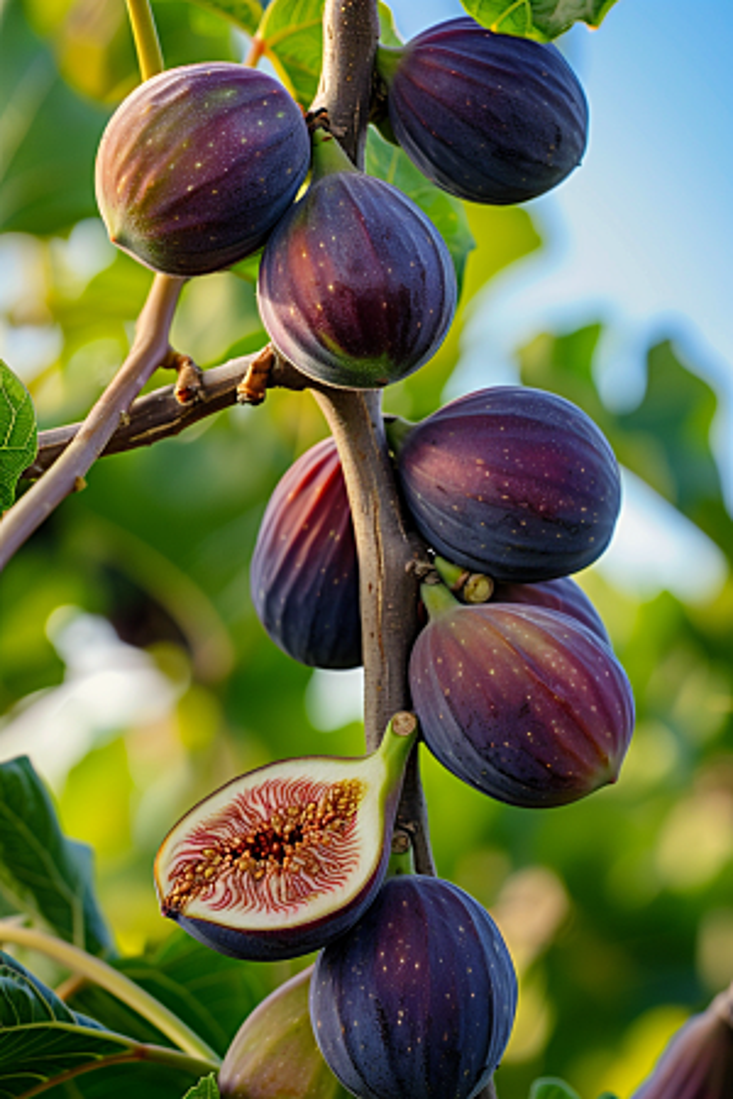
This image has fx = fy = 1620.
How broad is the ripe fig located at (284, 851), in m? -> Close to 0.038 metres.
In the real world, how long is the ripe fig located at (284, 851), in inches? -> Best guess, 2.4 inches.
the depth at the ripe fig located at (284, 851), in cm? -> The camera is 34.0 centimetres from the ripe fig located at (284, 851).
